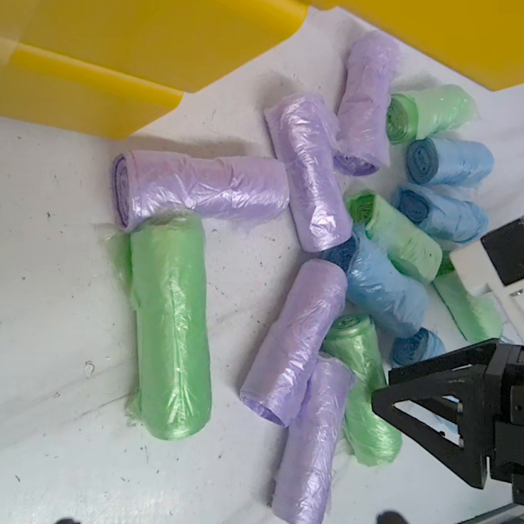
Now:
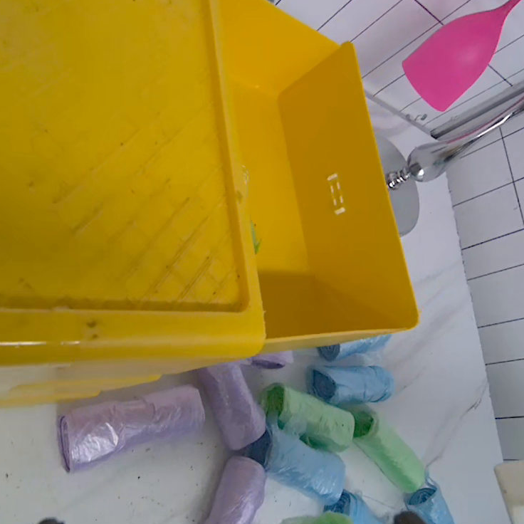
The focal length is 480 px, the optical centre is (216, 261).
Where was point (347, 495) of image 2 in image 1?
[424, 331]
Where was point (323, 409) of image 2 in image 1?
[413, 232]
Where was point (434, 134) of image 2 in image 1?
out of view
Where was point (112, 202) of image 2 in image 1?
out of view
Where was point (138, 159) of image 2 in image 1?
out of view
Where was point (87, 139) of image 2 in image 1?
out of view
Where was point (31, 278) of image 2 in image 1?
out of view
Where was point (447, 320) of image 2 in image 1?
out of view
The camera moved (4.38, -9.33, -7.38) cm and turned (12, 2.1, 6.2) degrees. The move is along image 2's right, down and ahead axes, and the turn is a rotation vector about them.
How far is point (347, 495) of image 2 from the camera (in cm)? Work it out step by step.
In image 1: (424, 331)
Lens distortion: small, but non-square pixels can throw off triangulation
Depth ≈ 47.3 cm
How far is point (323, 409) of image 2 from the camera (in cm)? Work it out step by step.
In image 1: (413, 232)
Lens distortion: small, but non-square pixels can throw off triangulation
Depth ≈ 47.8 cm
